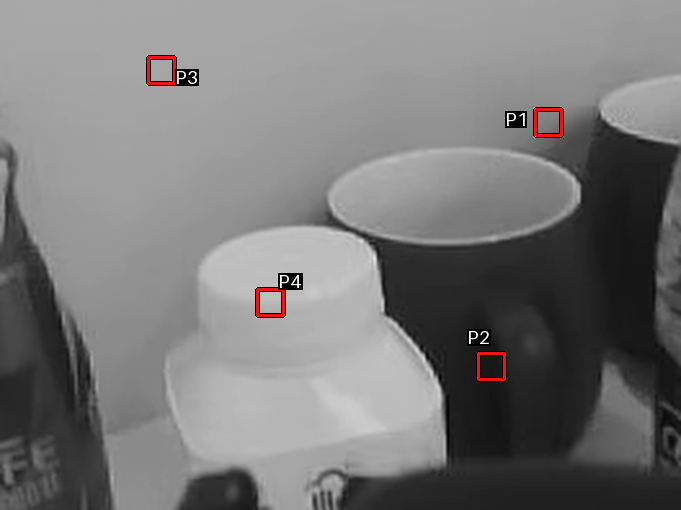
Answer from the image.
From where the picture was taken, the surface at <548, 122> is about 501 mm away.
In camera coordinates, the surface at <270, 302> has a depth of 257 mm.
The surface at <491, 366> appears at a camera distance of 351 mm.
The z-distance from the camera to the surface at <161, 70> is 404 mm.
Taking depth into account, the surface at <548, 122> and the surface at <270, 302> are 268 mm apart.
